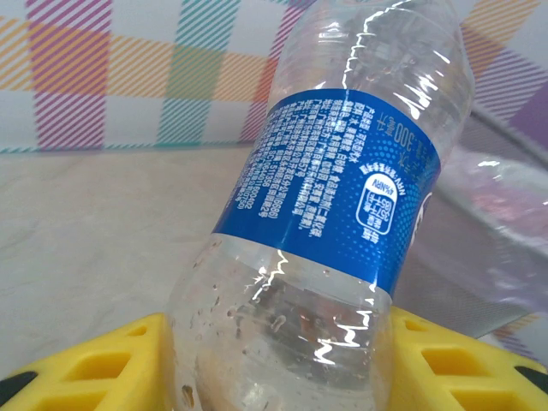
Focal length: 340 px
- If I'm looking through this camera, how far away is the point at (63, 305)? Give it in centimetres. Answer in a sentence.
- Measured from the camera, the point at (63, 305) is 33.6 centimetres away.
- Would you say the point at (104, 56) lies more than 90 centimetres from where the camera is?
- No.
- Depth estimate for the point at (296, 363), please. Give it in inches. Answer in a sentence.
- Seen from the camera, the point at (296, 363) lies at a depth of 2.4 inches.
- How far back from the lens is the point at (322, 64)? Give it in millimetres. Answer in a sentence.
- The estimated depth of the point at (322, 64) from the camera is 85 millimetres.
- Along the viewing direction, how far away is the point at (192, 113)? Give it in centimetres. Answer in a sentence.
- In this image, the depth of the point at (192, 113) is roughly 58.8 centimetres.
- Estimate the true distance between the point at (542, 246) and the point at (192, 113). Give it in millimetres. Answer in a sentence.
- Measured point to point, the point at (542, 246) and the point at (192, 113) are 531 millimetres apart.
